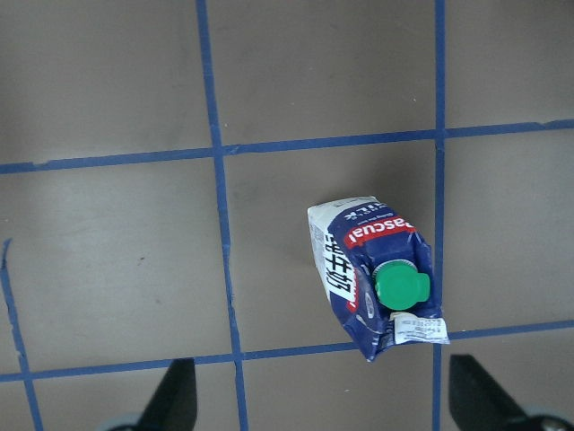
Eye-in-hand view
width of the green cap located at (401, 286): 1.4 inches.
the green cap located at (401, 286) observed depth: 10.8 inches.
